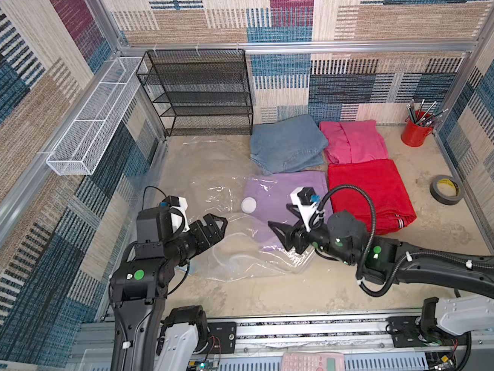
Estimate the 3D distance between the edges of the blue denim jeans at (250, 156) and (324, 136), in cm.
29.5
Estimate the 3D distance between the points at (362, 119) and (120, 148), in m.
0.945
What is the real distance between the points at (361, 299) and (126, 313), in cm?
60.8
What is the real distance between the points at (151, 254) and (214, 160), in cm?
62.7
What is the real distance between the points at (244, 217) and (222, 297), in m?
0.231
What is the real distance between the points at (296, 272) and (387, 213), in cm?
34.3
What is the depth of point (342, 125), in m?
1.196
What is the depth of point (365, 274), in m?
0.546
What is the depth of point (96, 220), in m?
0.840
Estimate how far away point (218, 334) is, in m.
0.750
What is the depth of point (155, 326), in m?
0.454
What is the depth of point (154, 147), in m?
1.226
